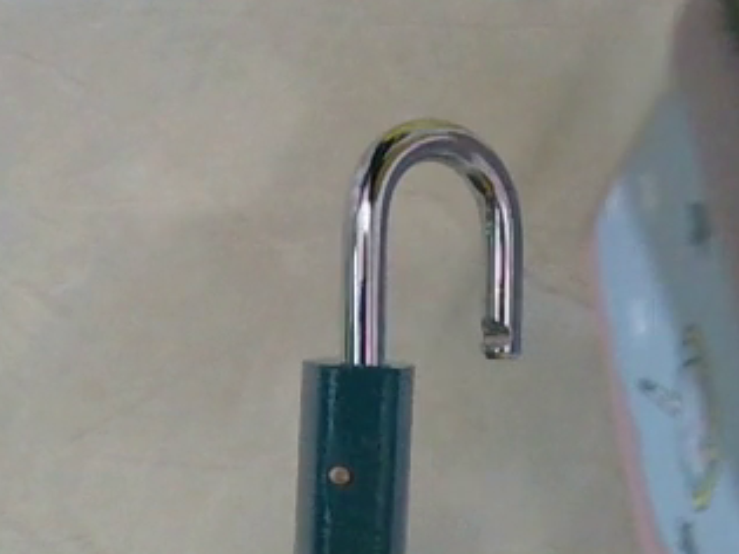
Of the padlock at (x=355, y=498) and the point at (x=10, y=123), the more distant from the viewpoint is the point at (x=10, y=123).
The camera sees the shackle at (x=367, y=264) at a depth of 0.095 meters.
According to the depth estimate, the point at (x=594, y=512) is 0.144 meters from the camera.
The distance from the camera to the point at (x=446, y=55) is 0.168 meters.
